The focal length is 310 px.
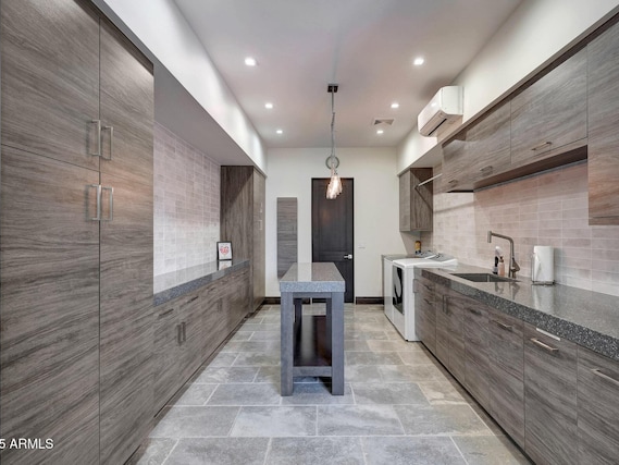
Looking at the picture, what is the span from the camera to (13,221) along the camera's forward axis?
1.04 m

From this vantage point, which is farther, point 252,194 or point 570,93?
point 252,194

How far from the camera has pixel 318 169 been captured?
568cm

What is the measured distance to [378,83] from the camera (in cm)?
312

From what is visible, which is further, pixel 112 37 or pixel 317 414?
pixel 317 414

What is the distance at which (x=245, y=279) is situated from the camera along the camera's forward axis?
4.52 metres

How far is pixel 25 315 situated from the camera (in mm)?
1086

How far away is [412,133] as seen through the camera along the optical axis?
14.8 feet

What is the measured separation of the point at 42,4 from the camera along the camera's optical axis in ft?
3.79

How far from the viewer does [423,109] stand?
342 centimetres

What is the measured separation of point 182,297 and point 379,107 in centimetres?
305

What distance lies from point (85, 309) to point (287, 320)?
4.64ft

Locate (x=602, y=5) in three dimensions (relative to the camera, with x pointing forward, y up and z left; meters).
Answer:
(1.38, 1.07, -1.38)

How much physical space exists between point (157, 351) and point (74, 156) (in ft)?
4.57

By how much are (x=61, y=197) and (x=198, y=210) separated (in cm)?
279

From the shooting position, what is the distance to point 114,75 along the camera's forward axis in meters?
1.56

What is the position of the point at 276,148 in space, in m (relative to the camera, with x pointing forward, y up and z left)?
(5.74, 1.57, 0.60)

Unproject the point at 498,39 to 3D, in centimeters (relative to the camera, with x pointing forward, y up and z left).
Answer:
(224, 145, -143)

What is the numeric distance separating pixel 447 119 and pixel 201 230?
320 cm

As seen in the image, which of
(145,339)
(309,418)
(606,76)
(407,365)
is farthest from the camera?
(407,365)

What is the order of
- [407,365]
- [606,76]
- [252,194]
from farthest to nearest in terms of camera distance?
[252,194]
[407,365]
[606,76]

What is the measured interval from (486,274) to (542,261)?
2.33ft

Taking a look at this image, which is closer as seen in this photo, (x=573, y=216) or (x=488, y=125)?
(x=573, y=216)
